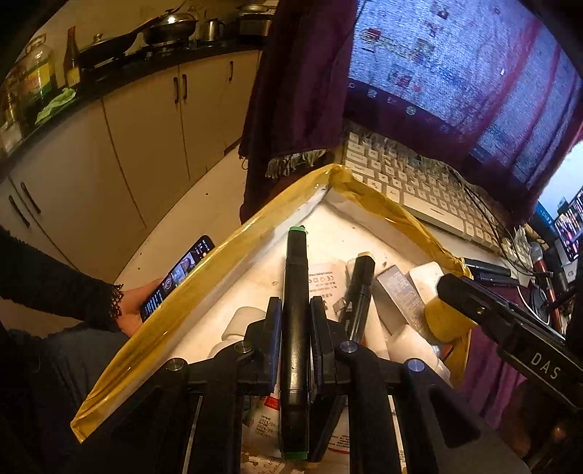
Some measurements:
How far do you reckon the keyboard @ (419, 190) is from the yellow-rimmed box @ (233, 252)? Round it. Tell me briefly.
About 24 centimeters.

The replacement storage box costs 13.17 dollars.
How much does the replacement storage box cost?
13.17 dollars

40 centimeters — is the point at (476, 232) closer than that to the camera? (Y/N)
Y

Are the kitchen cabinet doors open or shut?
They are shut.

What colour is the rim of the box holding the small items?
The rim of the box is yellow.

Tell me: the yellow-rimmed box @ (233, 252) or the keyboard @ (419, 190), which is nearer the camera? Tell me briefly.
The yellow-rimmed box, by the look of it.

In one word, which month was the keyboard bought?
Unknown; the photo can't show when it was bought.

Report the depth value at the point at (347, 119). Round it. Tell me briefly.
Looks like 25 centimeters.

